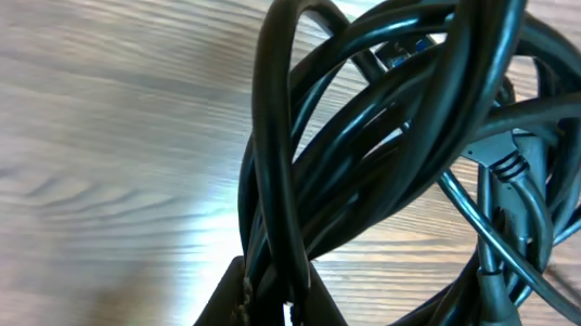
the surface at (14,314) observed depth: 312 millimeters.
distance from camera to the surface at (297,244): 76 millimeters.
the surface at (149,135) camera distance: 257 millimeters.
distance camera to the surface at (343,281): 319 millimeters.
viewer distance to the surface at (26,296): 305 millimeters.
